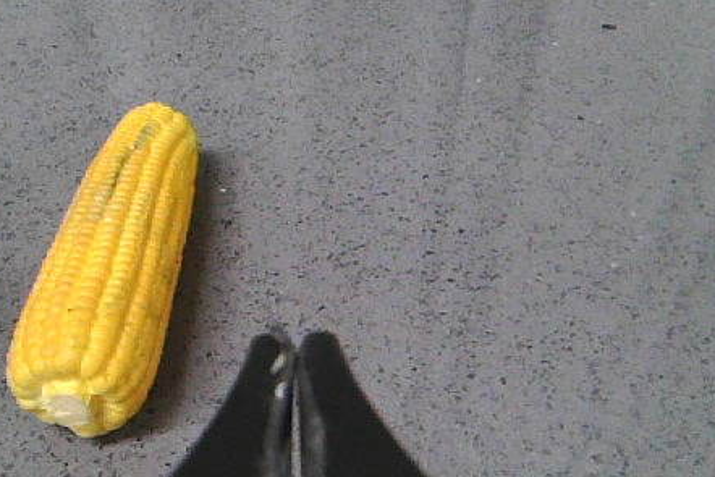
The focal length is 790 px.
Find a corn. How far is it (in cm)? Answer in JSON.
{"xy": [84, 353], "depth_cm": 25.2}
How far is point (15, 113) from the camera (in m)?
0.432
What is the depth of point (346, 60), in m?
0.471
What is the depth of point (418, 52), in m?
0.476
